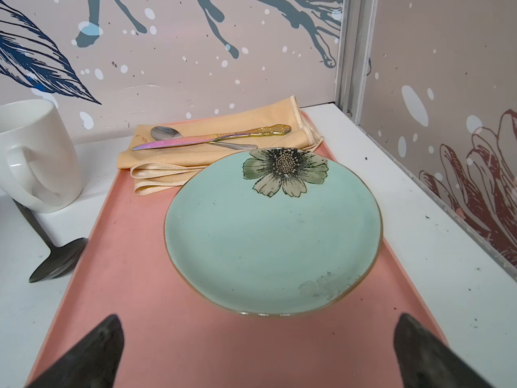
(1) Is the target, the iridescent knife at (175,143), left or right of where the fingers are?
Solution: Looks like left.
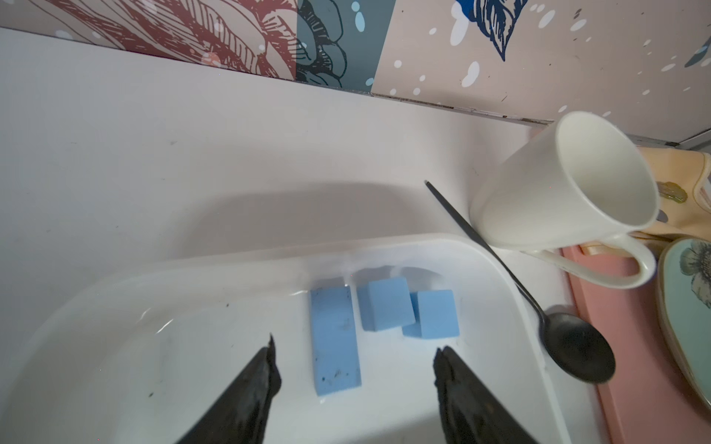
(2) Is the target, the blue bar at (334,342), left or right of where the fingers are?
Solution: Looks like left.
